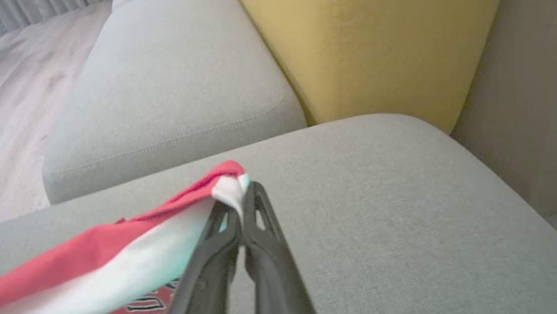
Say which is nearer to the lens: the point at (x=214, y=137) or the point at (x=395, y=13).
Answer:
The point at (x=395, y=13).
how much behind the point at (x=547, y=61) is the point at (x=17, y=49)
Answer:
~173.4 centimetres.
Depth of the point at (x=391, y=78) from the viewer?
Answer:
~56.4 centimetres.
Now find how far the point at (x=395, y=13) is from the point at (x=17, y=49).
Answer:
~299.3 centimetres.
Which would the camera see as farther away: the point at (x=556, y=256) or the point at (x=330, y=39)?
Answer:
The point at (x=330, y=39).
